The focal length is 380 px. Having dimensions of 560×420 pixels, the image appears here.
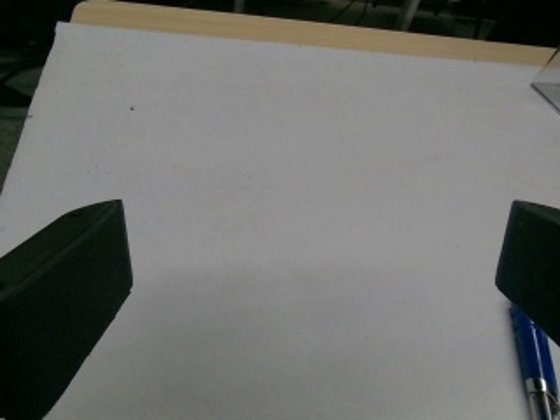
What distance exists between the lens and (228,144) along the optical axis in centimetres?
25.2

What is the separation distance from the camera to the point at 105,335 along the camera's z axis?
0.16 metres

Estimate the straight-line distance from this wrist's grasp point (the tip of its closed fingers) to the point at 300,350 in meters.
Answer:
0.09

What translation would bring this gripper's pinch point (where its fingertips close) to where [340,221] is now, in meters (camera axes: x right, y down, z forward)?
(0.024, 0.005, 0.115)

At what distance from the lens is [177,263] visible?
0.624ft

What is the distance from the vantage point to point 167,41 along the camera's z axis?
0.32 metres

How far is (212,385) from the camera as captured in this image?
0.16m

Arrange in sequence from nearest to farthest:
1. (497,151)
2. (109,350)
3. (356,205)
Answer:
(109,350), (356,205), (497,151)

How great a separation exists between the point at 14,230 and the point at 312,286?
0.489ft

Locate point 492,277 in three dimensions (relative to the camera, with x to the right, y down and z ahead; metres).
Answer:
(0.125, 0.040, 0.219)

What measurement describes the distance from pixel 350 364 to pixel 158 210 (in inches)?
4.97

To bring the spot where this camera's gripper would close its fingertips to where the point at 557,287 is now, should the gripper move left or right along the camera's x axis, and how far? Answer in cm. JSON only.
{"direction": "right", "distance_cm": 4.6}

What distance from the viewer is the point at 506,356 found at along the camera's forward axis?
188 mm

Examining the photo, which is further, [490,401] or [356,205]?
[356,205]

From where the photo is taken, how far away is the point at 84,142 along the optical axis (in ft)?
0.76

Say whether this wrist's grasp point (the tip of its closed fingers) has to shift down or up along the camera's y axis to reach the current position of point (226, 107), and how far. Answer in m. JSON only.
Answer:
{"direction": "up", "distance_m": 0.076}

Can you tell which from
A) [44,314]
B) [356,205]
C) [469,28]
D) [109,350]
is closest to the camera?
[44,314]

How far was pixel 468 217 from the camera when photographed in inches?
9.76

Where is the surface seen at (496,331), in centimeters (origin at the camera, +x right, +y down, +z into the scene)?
(11.4, 6.4, 19.7)

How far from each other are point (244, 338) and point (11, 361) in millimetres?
123

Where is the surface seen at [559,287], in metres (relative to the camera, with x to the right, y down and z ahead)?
(0.059, 0.016, 0.078)

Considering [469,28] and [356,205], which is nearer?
[356,205]

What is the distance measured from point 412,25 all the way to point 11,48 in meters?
1.76

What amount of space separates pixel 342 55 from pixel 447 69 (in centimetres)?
11.4

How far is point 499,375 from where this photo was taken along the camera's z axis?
0.18m

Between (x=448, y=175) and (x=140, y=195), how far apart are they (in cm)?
21.0

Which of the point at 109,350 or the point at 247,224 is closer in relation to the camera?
the point at 109,350
